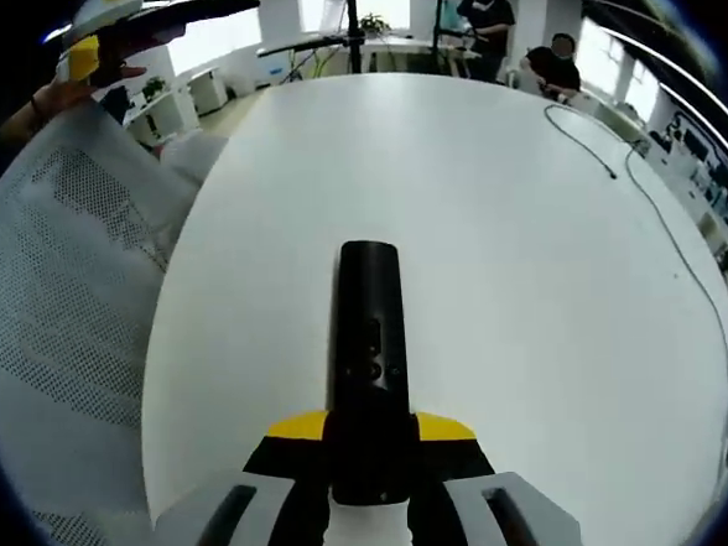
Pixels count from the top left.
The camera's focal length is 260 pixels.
- Does the surface at (x=438, y=302) fall at a range of less than 9 centimeters from the camera?
A: No B: Yes
- A
- distance the surface at (x=214, y=297) and the surface at (x=542, y=244)
A: 107 centimeters B: 54 centimeters C: 27 centimeters
- C
- If you stretched a string from the surface at (x=464, y=406) straight to the surface at (x=450, y=313), how long would it be?
A: 3 centimeters B: 6 centimeters
- B
- How much more remote from the camera is the surface at (x=542, y=244) than the surface at (x=450, y=313)?
A: 6 centimeters B: 3 centimeters C: 10 centimeters D: 17 centimeters
- B
